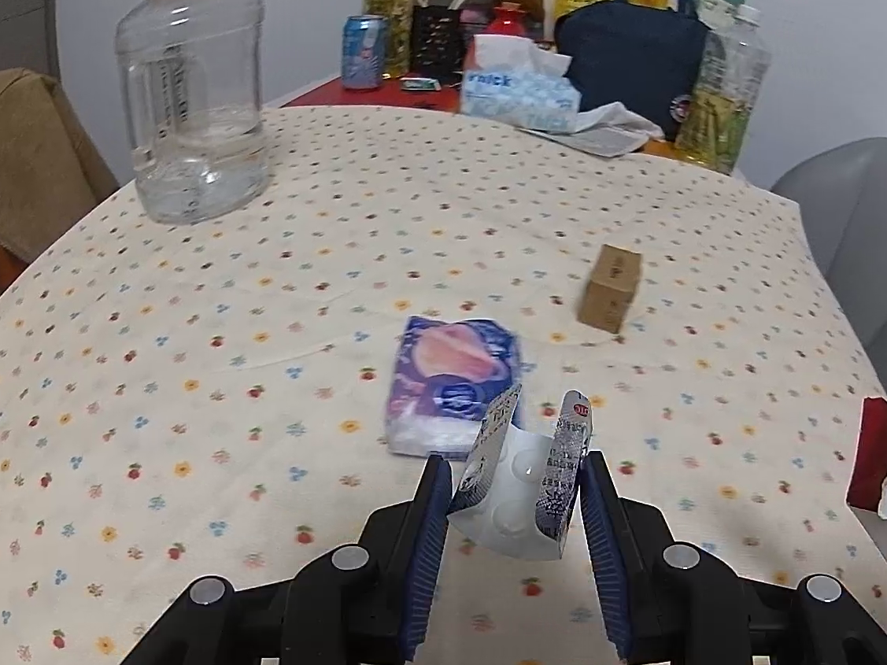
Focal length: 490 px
I'm wondering how far the small brown cardboard box at <615, 276> is from the tissue packet at <453, 369>. Measure in cm. -> 11.5 cm.
Can you tell whether the small brown cardboard box at <615, 276> is broader than 1 cm? Return a boolean. -> True
